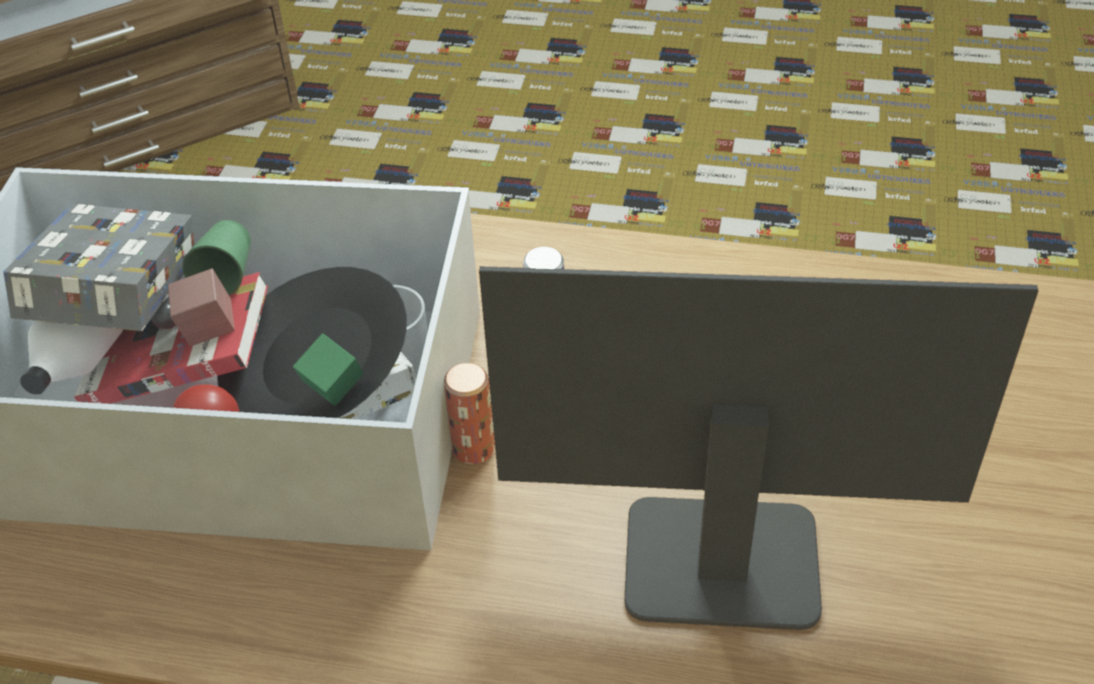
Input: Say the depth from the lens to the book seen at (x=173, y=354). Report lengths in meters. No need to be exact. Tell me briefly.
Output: 1.6 metres from the camera.
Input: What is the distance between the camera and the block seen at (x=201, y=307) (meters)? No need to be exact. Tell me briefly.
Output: 1.5 metres, roughly.
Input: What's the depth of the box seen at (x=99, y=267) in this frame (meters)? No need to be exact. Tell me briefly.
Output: Depth: 1.5 metres.
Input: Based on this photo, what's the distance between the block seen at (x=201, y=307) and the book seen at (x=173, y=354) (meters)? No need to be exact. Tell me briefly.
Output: It comes to 0.1 metres.
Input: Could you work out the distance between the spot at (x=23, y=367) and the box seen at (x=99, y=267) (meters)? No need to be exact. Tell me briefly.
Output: Roughly 0.3 metres in a straight line.
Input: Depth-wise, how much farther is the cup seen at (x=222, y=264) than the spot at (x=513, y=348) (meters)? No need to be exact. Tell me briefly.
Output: 0.4 metres, approximately.
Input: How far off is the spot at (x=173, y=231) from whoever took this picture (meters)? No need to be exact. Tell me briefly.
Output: Approximately 1.6 metres.
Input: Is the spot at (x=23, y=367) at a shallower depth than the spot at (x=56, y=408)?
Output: no
